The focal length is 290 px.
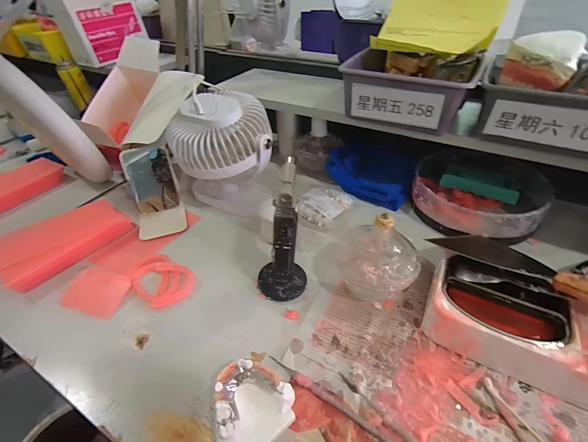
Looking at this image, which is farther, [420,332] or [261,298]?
[261,298]

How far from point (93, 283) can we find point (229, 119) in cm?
28.0

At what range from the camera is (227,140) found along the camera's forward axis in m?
0.385

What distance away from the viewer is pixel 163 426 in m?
0.261

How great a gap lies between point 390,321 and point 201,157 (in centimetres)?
31.1

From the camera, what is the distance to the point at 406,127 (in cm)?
39.0

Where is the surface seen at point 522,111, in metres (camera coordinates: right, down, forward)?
(0.250, -0.119, 0.318)

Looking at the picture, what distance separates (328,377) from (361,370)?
0.034 metres

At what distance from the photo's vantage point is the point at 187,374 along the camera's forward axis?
29.3cm

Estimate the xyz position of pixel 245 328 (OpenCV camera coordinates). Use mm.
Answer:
(-55, 123, 331)

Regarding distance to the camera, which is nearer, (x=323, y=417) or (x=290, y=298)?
(x=323, y=417)

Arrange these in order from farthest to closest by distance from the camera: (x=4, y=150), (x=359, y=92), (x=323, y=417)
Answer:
(x=4, y=150)
(x=359, y=92)
(x=323, y=417)

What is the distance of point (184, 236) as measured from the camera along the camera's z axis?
0.448m

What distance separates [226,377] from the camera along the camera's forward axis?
0.877ft

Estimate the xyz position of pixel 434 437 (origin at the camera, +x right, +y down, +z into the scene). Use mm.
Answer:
(120, 184, 247)

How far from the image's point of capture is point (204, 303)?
352 millimetres

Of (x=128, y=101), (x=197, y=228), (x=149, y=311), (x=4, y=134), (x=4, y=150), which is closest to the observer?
(x=149, y=311)

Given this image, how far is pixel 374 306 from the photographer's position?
34.2 centimetres

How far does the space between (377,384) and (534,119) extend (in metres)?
0.326

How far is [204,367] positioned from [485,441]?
0.262m

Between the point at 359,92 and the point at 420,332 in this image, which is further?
the point at 359,92

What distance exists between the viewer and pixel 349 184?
490 mm

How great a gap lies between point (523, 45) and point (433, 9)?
171mm
